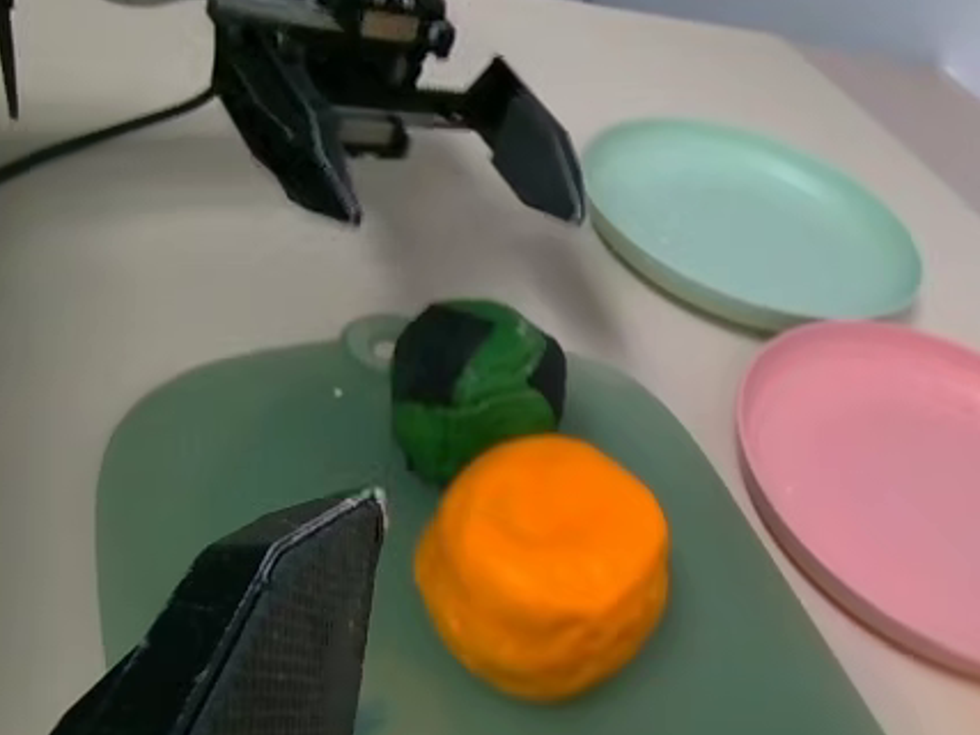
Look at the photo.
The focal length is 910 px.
From the image, the width of the orange at (542, 547) is estimated at 6.7 cm.
